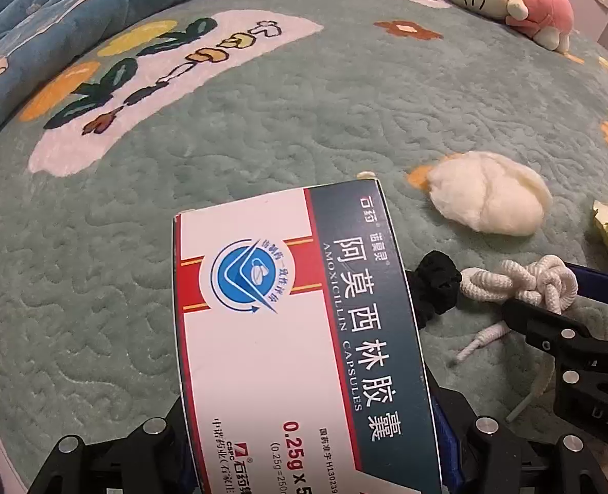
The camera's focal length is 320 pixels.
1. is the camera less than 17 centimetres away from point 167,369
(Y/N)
Y
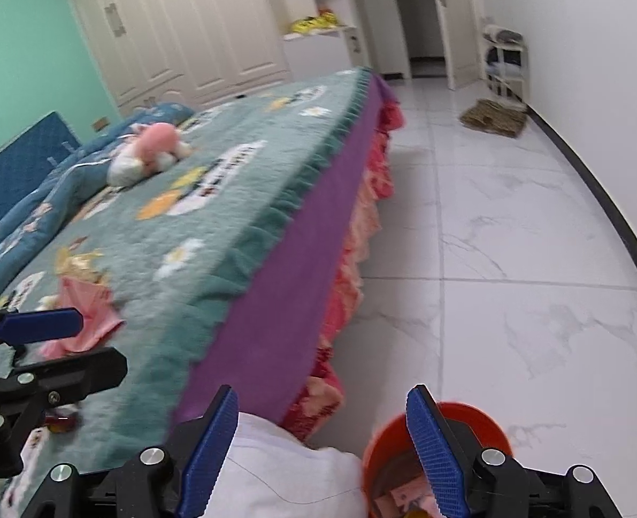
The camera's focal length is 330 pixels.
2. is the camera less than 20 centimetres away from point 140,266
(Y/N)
N
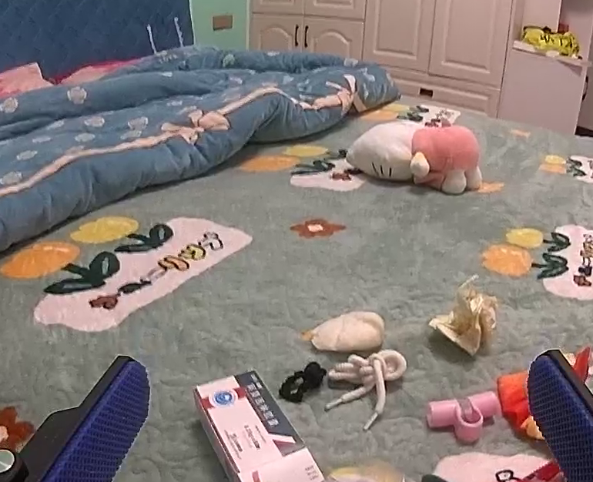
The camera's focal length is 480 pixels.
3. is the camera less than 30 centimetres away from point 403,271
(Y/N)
N
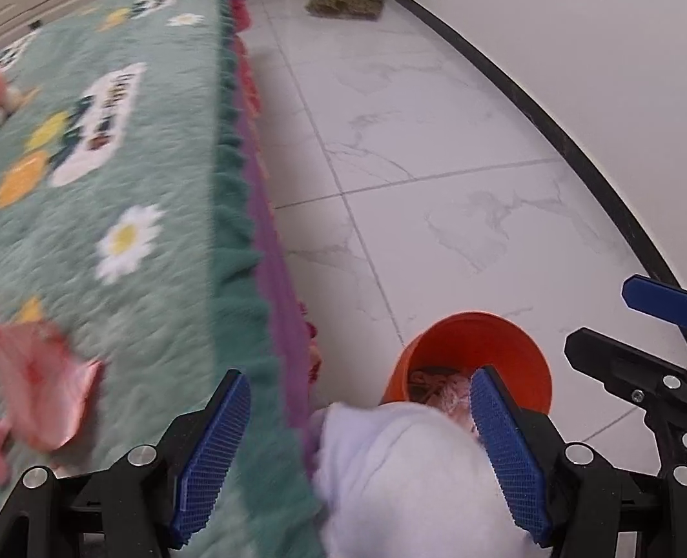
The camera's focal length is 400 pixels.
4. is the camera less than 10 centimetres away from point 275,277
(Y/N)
N
